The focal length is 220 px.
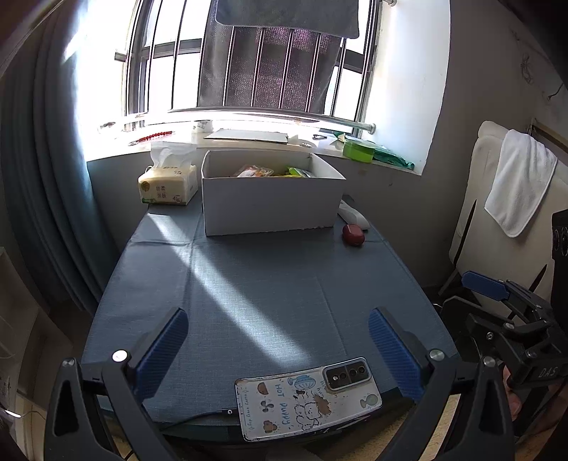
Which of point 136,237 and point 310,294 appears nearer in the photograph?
point 310,294

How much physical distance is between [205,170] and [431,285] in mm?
1398

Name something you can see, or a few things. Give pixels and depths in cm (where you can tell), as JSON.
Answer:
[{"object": "tissue pack", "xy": [167, 184], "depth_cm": 45.6}, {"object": "white towel", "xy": [518, 184]}, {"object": "white cardboard box", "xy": [270, 201], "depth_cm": 40.6}, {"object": "red round case", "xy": [353, 234], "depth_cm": 44.0}, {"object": "blue-grey table", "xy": [256, 284], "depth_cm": 33.4}, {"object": "cartoon case", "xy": [307, 397], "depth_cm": 19.4}]

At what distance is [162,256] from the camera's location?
1.146 feet

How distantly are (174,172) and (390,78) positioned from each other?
1039 mm

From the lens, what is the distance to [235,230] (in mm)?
424

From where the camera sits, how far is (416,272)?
102.1cm

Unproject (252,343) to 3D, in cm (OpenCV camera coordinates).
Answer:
(-3.5, 12.2, 25.2)

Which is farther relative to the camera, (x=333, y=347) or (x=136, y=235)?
(x=136, y=235)

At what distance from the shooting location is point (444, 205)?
0.760 meters

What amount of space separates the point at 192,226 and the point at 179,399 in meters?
0.336

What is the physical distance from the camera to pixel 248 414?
17.2 centimetres

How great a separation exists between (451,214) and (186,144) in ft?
3.597

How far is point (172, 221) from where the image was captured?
436 mm

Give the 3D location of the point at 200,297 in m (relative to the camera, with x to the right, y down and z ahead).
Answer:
(-0.115, 0.075, 0.297)

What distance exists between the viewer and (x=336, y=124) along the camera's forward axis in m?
1.015

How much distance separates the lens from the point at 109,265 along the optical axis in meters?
0.586

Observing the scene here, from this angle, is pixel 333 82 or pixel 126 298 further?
pixel 333 82
